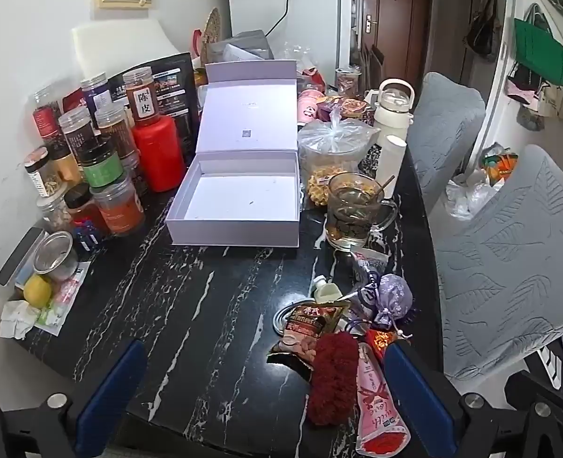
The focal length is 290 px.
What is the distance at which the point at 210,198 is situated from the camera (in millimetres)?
571

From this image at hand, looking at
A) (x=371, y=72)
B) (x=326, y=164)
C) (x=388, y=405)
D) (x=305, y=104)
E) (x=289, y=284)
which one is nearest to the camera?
(x=388, y=405)

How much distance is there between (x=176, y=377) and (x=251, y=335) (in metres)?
0.117

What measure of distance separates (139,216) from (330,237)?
0.357 meters

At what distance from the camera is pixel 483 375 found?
0.429 meters

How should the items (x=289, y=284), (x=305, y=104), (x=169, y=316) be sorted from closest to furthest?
(x=169, y=316)
(x=289, y=284)
(x=305, y=104)

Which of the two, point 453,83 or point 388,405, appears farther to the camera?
point 453,83

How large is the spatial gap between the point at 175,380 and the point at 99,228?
0.336 metres

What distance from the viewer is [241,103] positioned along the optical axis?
0.634 m

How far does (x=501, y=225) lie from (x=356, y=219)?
16.91 inches

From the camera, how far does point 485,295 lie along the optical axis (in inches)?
19.85

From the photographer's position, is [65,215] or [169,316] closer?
[169,316]

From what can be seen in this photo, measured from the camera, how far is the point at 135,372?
89 mm

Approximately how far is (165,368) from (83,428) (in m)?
0.316

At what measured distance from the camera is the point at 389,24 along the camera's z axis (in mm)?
2908

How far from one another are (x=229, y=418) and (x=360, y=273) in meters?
0.267

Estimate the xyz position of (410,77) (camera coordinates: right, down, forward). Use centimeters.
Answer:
(182.4, -215.8, 335.5)

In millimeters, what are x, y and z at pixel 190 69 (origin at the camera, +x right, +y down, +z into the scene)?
(-198, -368, 561)

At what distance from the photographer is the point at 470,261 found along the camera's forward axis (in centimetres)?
59.4

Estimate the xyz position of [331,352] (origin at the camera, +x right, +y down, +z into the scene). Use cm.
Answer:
(5.3, 12.7, 27.7)

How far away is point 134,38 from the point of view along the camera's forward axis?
587 millimetres

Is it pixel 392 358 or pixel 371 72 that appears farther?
pixel 371 72

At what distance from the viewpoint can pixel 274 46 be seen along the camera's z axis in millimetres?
887
